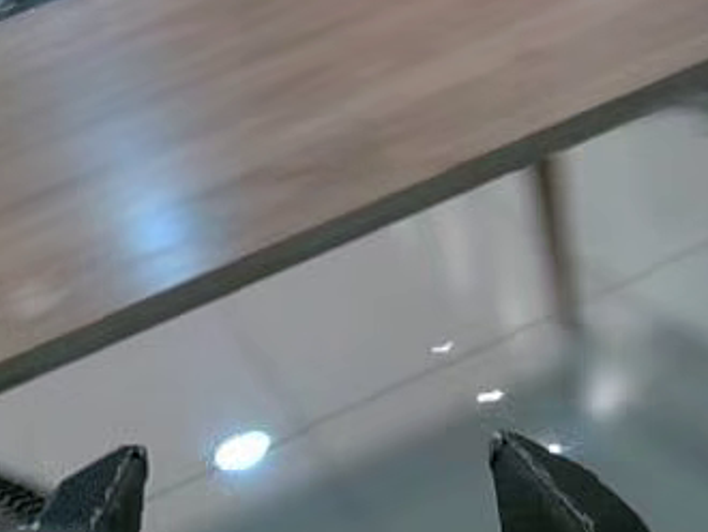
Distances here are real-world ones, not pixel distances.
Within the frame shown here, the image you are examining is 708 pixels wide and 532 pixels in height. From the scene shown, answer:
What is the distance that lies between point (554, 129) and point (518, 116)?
0.019 meters

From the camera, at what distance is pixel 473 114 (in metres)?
0.411

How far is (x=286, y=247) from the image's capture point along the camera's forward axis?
0.360 m

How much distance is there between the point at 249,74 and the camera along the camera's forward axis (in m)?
0.524

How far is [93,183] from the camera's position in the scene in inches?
17.58

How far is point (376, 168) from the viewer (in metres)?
0.389

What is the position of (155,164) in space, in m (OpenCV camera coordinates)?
(-0.103, -0.052, 0.449)

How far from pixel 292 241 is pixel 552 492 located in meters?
0.272

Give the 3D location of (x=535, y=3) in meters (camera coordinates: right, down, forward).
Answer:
(0.096, -0.141, 0.504)

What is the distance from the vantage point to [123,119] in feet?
1.688

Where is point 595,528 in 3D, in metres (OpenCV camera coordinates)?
(0.023, 0.025, 0.084)

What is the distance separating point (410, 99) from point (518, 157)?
0.077 m

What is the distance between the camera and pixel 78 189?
443 millimetres

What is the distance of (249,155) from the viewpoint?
16.93 inches

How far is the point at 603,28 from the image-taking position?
0.455 metres

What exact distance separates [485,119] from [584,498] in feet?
1.074
